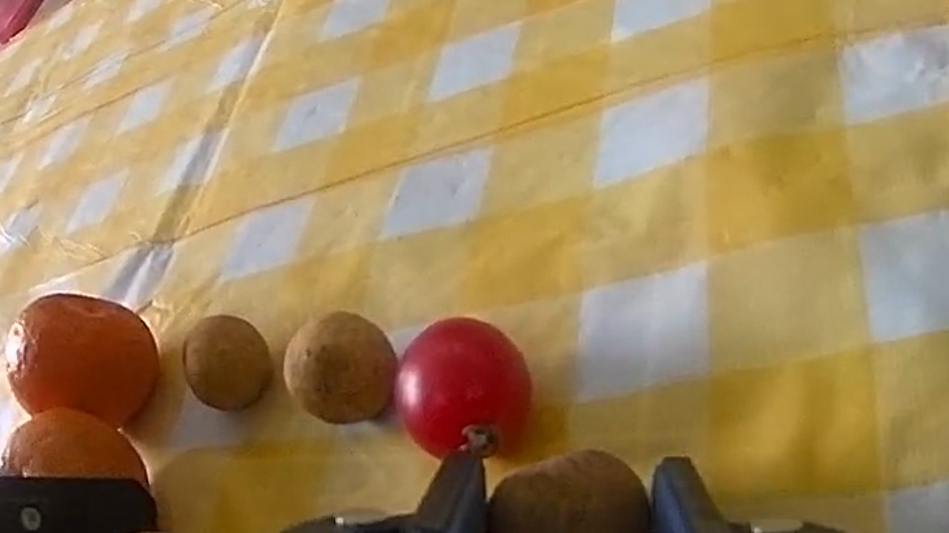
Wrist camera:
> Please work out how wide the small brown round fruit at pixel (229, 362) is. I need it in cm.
approximately 2.5 cm
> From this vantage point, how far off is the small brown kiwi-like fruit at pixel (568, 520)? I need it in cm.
approximately 13.5 cm
